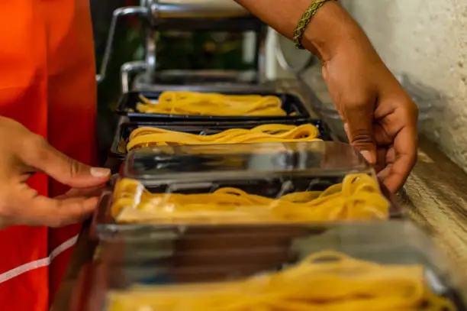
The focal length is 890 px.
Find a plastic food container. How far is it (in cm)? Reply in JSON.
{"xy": [227, 176], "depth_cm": 60.3}
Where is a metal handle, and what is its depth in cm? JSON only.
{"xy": [112, 34], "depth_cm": 124.5}
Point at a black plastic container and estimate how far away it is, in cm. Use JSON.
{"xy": [196, 129], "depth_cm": 79.2}
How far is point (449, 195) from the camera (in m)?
0.719
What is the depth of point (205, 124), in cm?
80.3
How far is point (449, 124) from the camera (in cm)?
83.8
